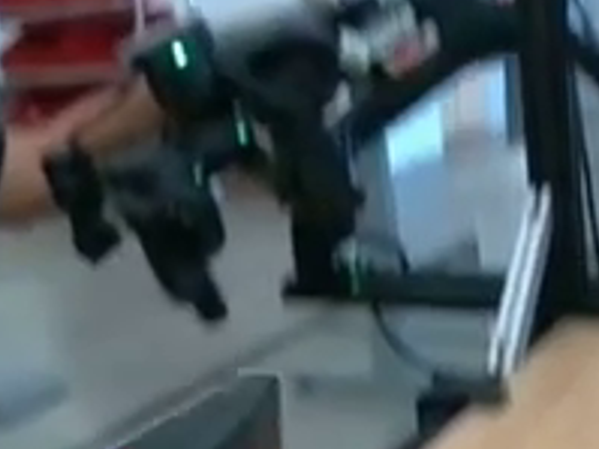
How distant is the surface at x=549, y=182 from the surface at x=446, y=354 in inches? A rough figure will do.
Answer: 6 inches
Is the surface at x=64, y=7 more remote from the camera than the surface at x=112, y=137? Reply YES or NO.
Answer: YES
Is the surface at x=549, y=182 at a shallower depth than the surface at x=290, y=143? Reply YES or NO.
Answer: YES
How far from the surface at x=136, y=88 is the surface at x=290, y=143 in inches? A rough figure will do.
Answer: 6 inches
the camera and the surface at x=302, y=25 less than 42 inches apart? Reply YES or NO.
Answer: YES
